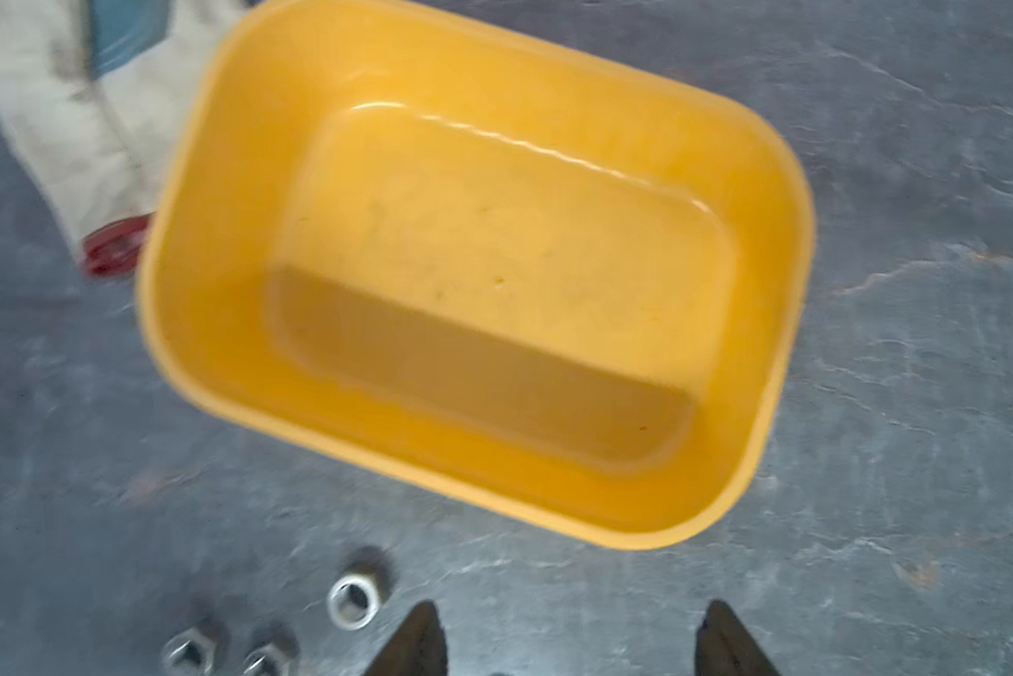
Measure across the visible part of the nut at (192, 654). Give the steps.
Real span: about 2.8 cm
Endpoints: (164, 669), (216, 643)
Span in pixels = sqrt((216 - 164)^2 + (669 - 643)^2) = 58 px
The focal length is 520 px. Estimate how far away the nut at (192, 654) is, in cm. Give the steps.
Depth = focal length * real span / span in pixels = 520 * 2.8 / 58 = 25.1 cm
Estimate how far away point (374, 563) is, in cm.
25.2
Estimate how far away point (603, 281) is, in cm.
25.4
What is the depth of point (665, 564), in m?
0.250
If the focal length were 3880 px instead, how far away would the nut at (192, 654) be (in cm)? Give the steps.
Depth = focal length * real span / span in pixels = 3880 * 2.8 / 58 = 187.3 cm
